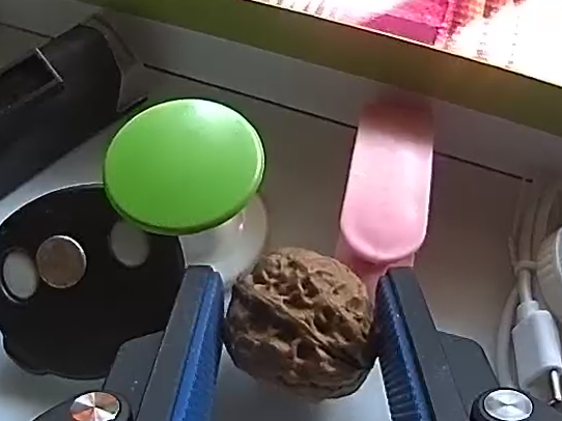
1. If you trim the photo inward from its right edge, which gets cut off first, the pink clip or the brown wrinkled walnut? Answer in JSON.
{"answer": "the pink clip"}
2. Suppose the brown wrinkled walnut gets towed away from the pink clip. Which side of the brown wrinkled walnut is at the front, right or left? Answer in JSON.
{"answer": "left"}
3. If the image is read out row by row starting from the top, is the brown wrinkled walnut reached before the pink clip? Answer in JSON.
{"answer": "no"}
